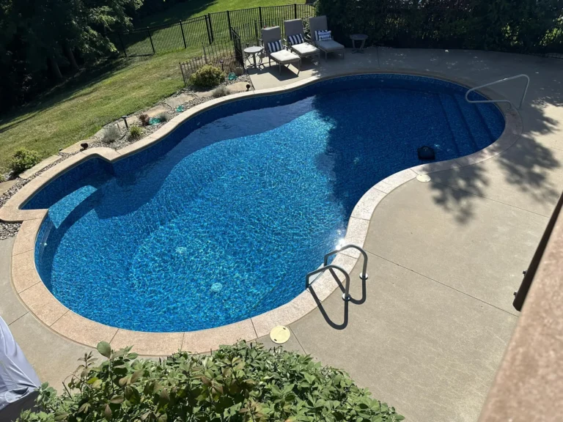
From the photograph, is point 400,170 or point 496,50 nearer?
point 400,170

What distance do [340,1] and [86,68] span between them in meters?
17.1

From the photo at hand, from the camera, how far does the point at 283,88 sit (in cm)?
1373

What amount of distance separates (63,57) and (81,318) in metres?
20.4

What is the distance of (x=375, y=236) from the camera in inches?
291

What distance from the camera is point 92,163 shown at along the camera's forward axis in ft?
35.3

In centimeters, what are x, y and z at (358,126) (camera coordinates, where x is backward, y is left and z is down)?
(-1215, -252, -279)

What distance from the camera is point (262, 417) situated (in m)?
2.41

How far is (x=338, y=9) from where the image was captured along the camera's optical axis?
1628 centimetres

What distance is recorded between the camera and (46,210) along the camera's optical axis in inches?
346

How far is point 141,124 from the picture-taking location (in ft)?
39.7

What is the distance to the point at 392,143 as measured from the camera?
36.6 ft

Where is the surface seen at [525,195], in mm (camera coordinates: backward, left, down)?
(-8039, -5309, -343)

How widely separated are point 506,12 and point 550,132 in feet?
22.9

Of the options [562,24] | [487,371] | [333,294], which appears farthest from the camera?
[562,24]

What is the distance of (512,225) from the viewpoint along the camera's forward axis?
7.35 metres

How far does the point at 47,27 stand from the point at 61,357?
2006cm

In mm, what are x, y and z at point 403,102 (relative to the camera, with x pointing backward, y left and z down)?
(-13336, -4410, -3933)

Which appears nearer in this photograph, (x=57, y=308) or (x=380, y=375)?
(x=380, y=375)

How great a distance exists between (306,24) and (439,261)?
1524cm

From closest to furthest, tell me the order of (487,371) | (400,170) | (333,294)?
(487,371) → (333,294) → (400,170)

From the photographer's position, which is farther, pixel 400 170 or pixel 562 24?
pixel 562 24

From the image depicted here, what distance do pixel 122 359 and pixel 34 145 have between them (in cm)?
1142
